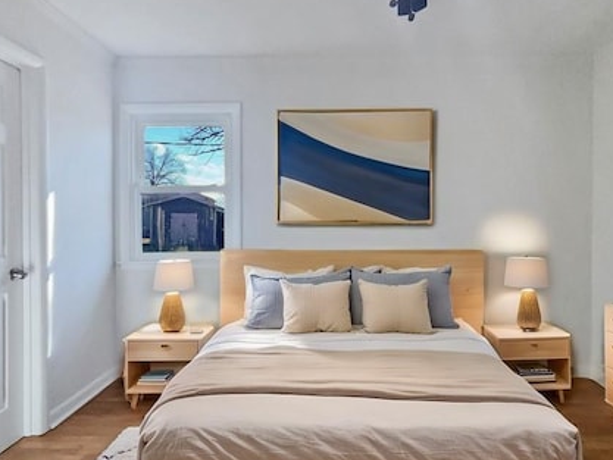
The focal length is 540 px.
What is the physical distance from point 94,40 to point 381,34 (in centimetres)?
206

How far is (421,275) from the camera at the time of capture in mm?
3650

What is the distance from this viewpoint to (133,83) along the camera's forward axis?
4.39m

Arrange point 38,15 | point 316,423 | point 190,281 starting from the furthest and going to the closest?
point 190,281, point 38,15, point 316,423

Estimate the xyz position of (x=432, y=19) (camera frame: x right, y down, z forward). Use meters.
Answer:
(0.81, -1.35, 3.49)

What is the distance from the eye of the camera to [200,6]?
131 inches

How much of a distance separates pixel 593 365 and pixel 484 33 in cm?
264

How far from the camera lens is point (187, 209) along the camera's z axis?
173 inches

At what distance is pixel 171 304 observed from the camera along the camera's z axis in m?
3.93

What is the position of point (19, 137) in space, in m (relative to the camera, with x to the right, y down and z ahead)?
(-1.68, -0.54, 3.22)

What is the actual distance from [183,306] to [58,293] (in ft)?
2.96

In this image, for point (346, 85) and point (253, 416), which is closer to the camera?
point (253, 416)

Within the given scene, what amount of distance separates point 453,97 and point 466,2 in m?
1.09

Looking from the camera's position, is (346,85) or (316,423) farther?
(346,85)

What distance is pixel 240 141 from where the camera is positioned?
4326mm

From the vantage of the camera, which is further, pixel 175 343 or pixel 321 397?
pixel 175 343

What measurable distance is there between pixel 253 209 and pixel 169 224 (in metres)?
0.70

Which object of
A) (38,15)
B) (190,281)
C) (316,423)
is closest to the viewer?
(316,423)

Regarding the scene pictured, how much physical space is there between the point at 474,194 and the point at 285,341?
2037 mm

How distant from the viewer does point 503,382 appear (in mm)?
2267

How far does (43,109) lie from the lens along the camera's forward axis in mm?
3314

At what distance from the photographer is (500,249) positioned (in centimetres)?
423

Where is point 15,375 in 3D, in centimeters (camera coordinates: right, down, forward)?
(-171, 86, 320)
